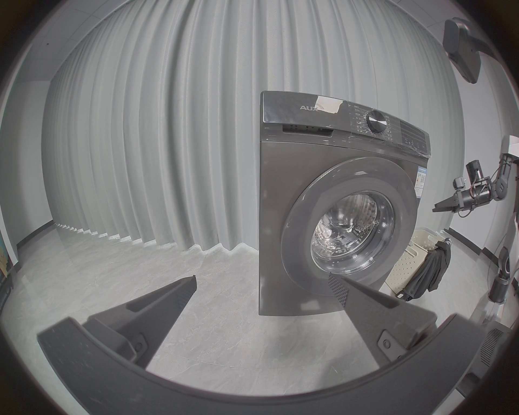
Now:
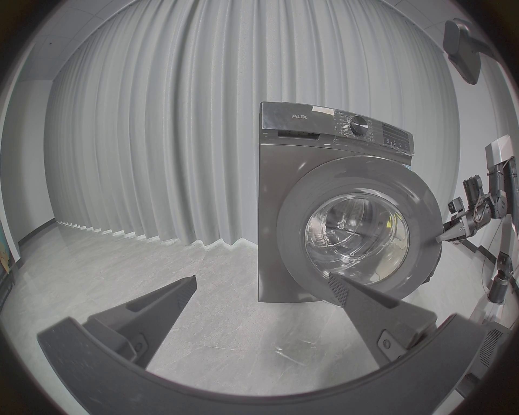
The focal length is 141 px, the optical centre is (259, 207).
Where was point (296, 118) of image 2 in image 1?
[305, 110]
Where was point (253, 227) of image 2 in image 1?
[254, 232]
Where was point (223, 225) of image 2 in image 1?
[221, 230]
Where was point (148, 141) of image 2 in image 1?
[142, 141]
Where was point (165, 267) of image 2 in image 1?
[160, 274]
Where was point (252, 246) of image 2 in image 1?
[253, 252]
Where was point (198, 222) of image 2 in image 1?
[196, 226]
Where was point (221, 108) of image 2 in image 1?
[219, 104]
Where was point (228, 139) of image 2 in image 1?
[226, 137]
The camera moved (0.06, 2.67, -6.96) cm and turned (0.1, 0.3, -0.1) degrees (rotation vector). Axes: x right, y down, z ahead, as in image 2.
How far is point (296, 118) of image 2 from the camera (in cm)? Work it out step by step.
In image 1: (305, 110)
Lens distortion: too large to triangulate
Depth by eye ≈ 34.2 cm
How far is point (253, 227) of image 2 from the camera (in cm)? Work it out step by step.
In image 1: (254, 232)
Lens distortion: small
With the camera's turn undone = (254, 232) rotated by (-0.1, -0.3, 0.1) degrees = (253, 232)
Disparity in y = 232 - 227 = 5 px, too small to triangulate
Depth by eye ≈ 104.2 cm
